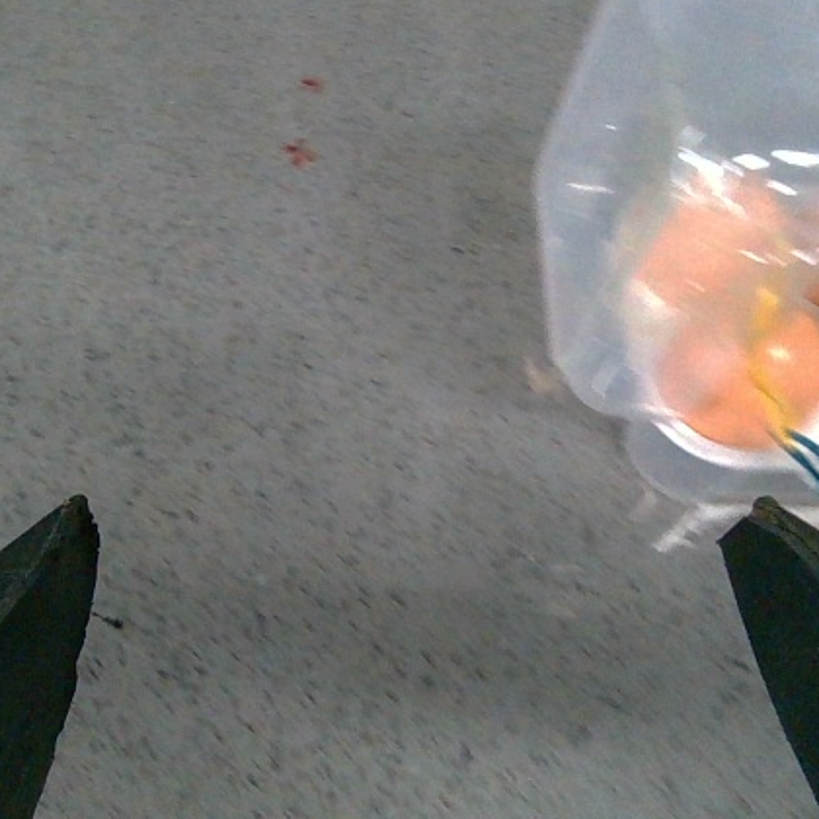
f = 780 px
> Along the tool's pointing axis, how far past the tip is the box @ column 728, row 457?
Depth-wise, along the approach, the box @ column 728, row 457 lies in front of the fingers by 3.6 in.
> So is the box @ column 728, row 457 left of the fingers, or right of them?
The box @ column 728, row 457 is positioned to the gripper's right.
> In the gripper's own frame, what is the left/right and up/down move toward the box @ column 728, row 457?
To line the gripper up with the box @ column 728, row 457 in its own frame, it should move 3.8 in right and 2.3 in down.
